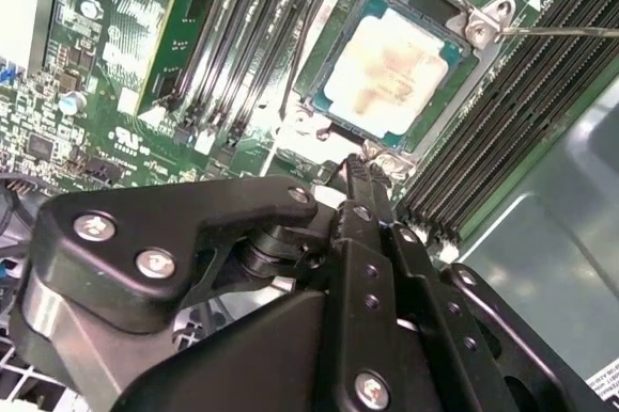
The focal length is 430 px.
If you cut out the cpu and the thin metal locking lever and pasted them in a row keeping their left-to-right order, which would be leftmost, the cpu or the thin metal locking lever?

the cpu

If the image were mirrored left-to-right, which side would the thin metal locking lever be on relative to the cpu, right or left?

left

